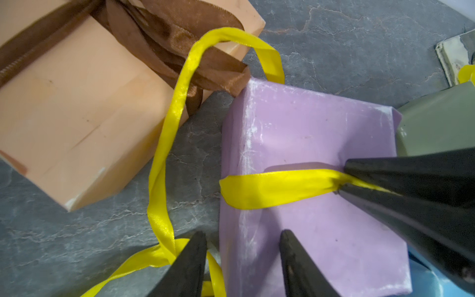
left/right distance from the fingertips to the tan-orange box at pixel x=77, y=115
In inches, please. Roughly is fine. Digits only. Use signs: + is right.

-3

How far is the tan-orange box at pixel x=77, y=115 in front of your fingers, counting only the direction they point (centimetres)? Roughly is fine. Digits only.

2

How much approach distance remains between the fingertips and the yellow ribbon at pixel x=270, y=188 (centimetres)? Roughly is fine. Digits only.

1

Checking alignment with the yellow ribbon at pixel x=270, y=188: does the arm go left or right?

right

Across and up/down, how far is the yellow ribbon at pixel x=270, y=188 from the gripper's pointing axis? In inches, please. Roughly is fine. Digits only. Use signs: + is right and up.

[1, 1]

